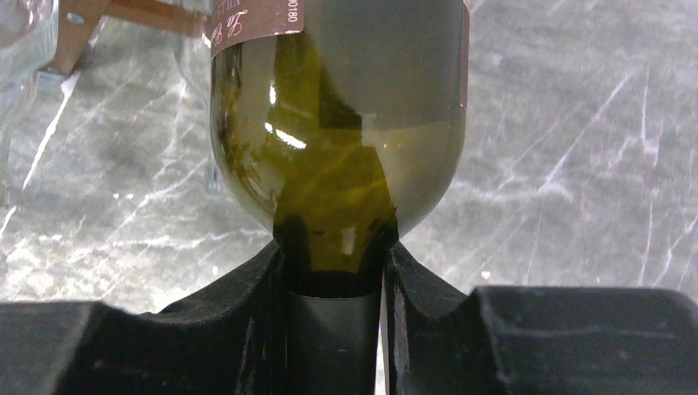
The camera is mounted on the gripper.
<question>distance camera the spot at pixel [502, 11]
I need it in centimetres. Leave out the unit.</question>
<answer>25.8</answer>
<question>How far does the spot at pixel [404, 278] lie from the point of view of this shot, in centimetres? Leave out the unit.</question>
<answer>9.2</answer>
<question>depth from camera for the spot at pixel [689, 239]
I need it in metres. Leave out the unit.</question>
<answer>0.247</answer>
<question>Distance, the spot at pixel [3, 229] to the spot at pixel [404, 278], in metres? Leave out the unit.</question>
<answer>0.338</answer>
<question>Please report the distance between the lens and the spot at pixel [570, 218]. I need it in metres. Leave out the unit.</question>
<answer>0.253</answer>
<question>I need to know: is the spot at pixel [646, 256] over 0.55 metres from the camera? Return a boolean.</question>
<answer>False</answer>
